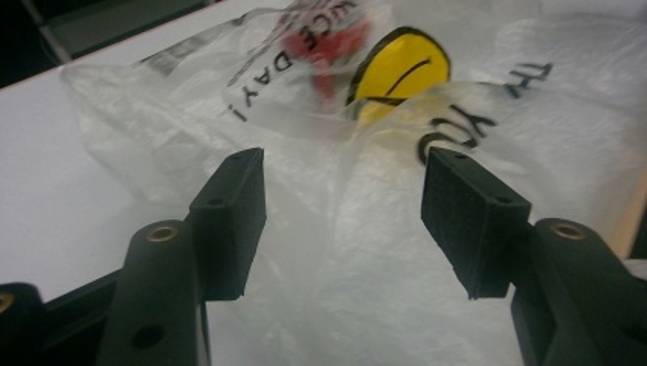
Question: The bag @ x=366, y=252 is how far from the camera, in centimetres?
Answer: Approximately 18.4cm

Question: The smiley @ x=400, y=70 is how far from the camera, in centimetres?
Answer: Approximately 23.5cm

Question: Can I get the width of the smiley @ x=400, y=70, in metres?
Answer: Approximately 0.043m

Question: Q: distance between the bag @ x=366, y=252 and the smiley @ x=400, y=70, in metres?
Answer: Approximately 0.132m

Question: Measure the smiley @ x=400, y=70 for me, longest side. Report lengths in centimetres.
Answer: Approximately 7.5cm

